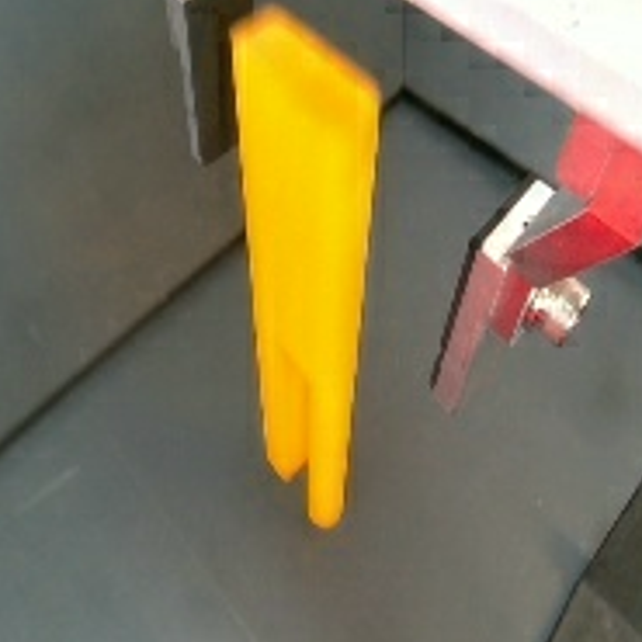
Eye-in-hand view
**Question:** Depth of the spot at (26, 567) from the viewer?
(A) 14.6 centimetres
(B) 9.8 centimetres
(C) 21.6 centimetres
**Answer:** (C)

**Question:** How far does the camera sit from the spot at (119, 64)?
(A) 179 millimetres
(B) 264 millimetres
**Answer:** (B)

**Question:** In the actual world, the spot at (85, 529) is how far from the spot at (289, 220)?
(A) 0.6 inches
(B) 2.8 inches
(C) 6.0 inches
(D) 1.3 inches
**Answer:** (C)

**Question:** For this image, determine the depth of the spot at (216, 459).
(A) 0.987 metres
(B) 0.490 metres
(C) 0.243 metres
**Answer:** (C)

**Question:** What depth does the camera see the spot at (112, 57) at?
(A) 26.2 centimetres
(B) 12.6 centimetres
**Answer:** (A)

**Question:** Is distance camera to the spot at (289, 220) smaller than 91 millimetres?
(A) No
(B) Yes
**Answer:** (A)

